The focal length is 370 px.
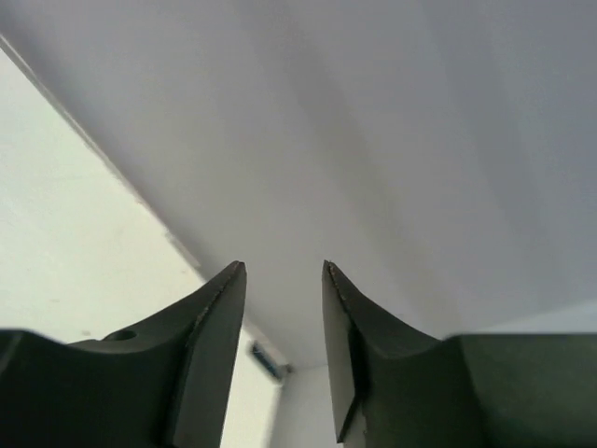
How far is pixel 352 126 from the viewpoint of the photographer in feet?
1.693

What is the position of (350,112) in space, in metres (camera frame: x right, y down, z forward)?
(0.071, -0.162, 0.506)

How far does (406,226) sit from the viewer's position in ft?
1.933

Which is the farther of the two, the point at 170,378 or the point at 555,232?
the point at 555,232

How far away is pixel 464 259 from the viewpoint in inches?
23.76

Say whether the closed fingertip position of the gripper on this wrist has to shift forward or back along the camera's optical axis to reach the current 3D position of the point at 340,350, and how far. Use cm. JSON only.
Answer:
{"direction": "back", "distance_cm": 5.7}

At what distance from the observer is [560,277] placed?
0.591 meters

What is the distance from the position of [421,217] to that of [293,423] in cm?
48.8

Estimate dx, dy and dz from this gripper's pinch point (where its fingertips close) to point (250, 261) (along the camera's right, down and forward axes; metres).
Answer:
(-0.084, 0.044, 0.538)

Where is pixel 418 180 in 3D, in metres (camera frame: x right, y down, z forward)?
(0.178, -0.073, 0.543)

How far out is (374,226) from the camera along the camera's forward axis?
1.966 feet

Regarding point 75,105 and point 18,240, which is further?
point 75,105

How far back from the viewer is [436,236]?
590 millimetres

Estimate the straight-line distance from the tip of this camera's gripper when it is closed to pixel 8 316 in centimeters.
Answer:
39.9

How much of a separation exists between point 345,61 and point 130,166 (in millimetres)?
392

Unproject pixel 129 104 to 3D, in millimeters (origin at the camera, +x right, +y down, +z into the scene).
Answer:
(-259, -192, 554)

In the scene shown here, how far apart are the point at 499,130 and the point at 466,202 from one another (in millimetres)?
113

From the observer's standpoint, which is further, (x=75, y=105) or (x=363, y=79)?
(x=75, y=105)

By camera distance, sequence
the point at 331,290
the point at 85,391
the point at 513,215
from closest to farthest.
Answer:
1. the point at 85,391
2. the point at 331,290
3. the point at 513,215

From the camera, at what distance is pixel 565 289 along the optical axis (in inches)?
23.67

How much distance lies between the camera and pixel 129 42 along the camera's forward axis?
0.504 meters

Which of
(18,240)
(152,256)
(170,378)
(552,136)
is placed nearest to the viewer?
(170,378)

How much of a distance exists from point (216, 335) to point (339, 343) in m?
0.033

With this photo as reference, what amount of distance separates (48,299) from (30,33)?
0.388 m

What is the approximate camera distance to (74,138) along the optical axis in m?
0.544

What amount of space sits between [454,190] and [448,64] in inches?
7.04

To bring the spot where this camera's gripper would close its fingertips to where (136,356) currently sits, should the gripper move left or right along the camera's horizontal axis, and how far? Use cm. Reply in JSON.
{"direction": "left", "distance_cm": 1.6}
